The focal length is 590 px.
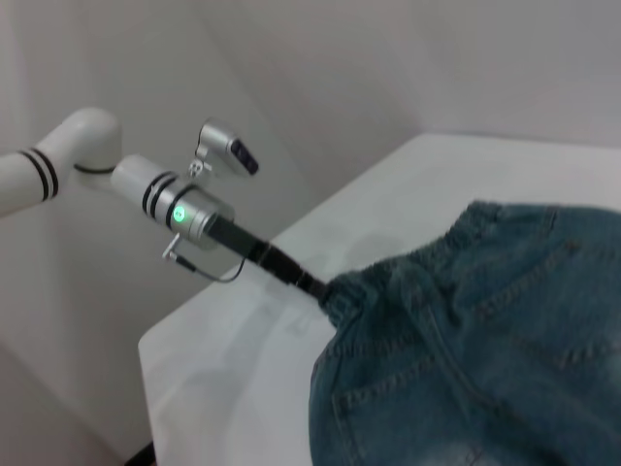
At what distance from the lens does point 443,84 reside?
0.83 metres

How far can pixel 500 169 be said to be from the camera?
0.75 metres

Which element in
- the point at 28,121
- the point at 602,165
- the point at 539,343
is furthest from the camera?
the point at 28,121

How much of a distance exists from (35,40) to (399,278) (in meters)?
1.06

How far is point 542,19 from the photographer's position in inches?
23.68

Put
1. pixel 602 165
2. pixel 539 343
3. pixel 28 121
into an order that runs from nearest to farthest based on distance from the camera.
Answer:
1. pixel 539 343
2. pixel 602 165
3. pixel 28 121

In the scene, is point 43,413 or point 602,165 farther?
point 43,413

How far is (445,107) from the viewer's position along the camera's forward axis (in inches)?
33.97

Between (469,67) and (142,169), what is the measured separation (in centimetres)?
42.6

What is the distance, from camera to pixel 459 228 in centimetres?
64.4

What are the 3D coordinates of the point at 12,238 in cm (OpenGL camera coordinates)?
(-76.2, -0.8, -148.5)

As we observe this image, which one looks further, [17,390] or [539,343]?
[17,390]

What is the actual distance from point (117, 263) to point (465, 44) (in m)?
1.18

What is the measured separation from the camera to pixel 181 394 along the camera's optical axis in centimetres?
70.9

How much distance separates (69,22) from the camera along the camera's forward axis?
1288 millimetres

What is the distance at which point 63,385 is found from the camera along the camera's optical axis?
1672 millimetres

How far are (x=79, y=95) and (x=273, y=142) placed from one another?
481 mm

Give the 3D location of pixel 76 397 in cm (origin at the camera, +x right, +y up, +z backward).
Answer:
(-68.8, -46.6, -169.8)

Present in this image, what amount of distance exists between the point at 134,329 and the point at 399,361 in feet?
4.31

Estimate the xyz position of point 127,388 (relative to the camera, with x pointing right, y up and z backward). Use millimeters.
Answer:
(-558, -455, -1749)

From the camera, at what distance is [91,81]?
53.19 inches

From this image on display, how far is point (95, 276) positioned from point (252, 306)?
3.071 feet

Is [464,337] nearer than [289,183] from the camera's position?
Yes
